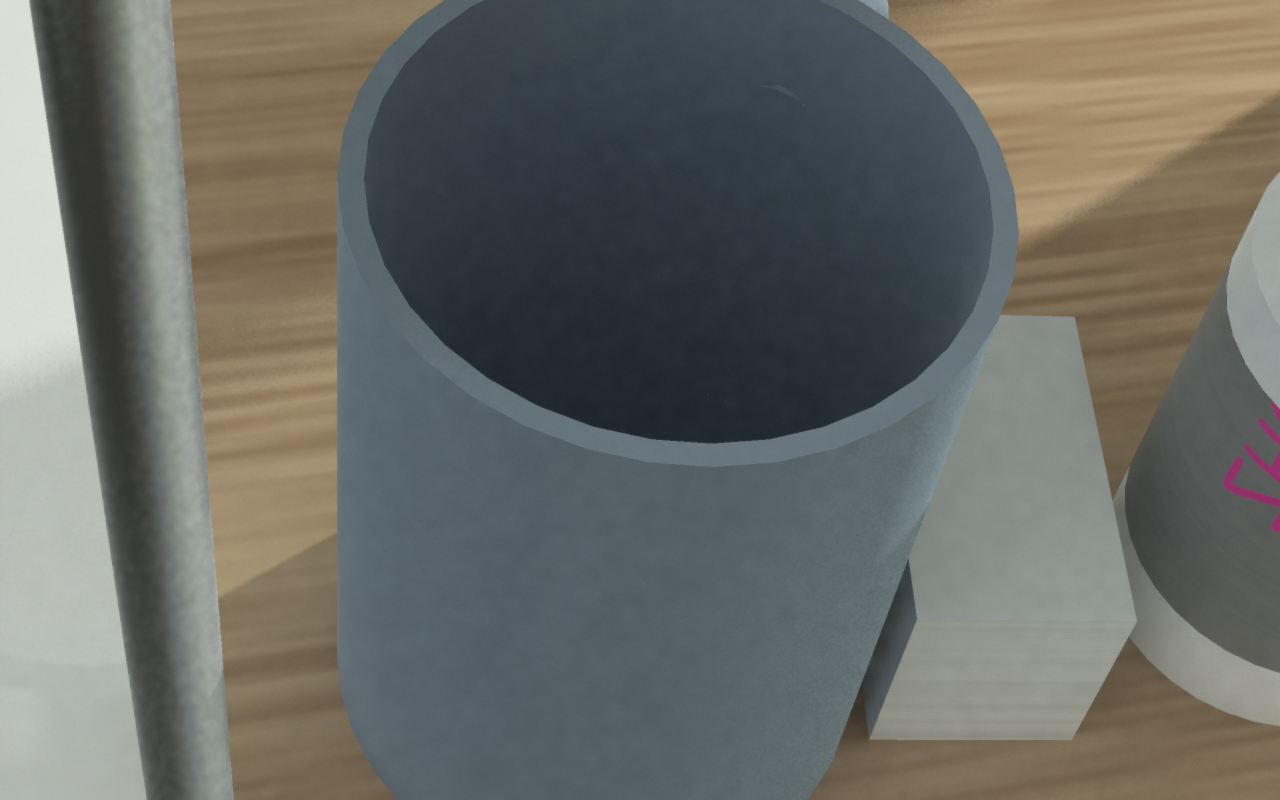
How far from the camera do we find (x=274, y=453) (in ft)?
1.21

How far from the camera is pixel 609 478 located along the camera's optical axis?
24.8cm

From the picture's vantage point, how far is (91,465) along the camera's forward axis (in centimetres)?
68.6

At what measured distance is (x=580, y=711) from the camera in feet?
0.95

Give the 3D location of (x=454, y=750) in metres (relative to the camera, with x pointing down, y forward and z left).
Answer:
(0.047, 0.310, 0.025)

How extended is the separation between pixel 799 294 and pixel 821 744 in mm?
64

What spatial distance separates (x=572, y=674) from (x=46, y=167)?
1.691ft

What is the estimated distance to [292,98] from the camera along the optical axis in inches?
16.33

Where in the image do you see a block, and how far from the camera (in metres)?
[1009, 561], 0.329 metres

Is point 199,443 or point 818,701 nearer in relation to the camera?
point 199,443

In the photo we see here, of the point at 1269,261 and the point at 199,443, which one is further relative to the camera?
the point at 1269,261

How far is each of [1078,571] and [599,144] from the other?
0.300 feet

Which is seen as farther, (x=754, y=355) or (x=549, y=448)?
(x=754, y=355)

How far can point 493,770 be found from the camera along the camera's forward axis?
30.9 cm

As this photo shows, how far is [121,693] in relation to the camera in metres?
0.64

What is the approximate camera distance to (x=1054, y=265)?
0.41 meters

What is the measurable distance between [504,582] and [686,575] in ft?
0.08

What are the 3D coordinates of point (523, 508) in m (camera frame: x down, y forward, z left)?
(0.012, 0.257, 0.013)
